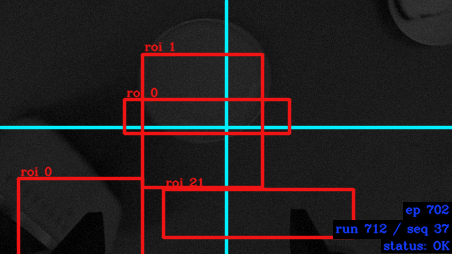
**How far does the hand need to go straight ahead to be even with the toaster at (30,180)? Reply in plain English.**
Along where the gripper points, the separation between its tips and the toaster at (30,180) is 21.7 cm.

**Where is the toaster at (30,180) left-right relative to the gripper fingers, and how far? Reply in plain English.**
For the fingers to line up with the toaster at (30,180), the hand should shift 22.4 cm to the left.

